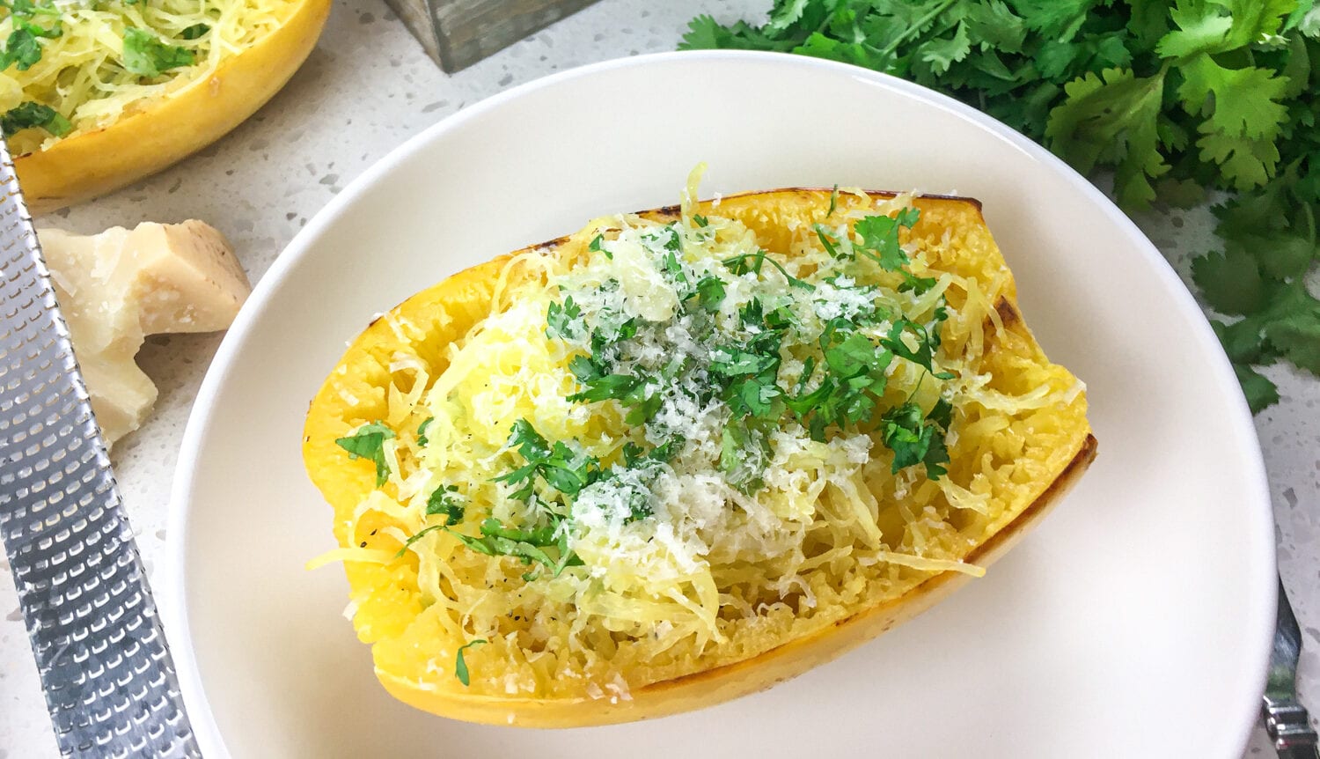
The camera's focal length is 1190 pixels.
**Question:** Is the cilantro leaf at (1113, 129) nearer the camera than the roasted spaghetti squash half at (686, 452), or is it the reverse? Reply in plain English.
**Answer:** Pretty sure it's the roasted spaghetti squash half.

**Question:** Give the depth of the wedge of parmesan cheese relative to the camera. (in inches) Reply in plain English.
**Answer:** The wedge of parmesan cheese sits about 13.2 inches away.

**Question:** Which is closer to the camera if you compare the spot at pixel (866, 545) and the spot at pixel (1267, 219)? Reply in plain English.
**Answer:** I'd say the spot at pixel (866, 545).

